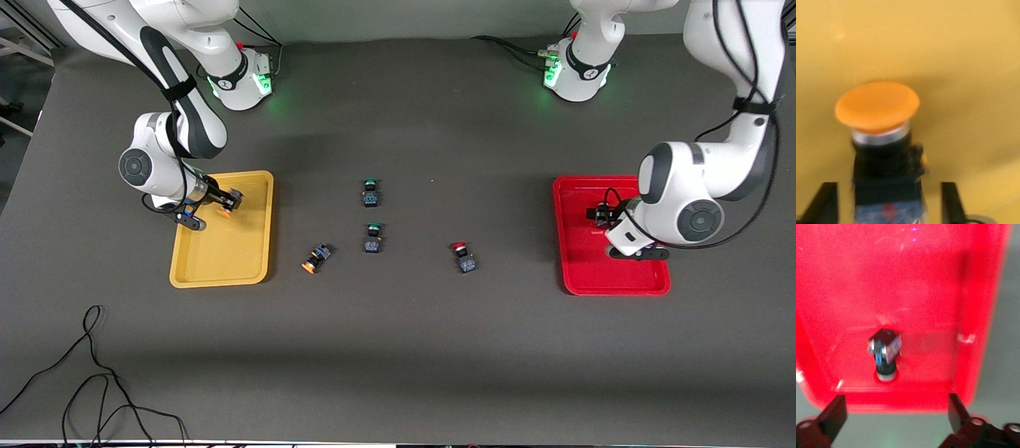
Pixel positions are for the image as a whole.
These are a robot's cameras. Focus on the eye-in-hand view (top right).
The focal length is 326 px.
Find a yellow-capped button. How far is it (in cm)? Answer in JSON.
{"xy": [876, 108], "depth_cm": 14.6}
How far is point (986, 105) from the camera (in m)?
0.18
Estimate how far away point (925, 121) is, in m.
0.18
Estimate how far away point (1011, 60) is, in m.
0.17
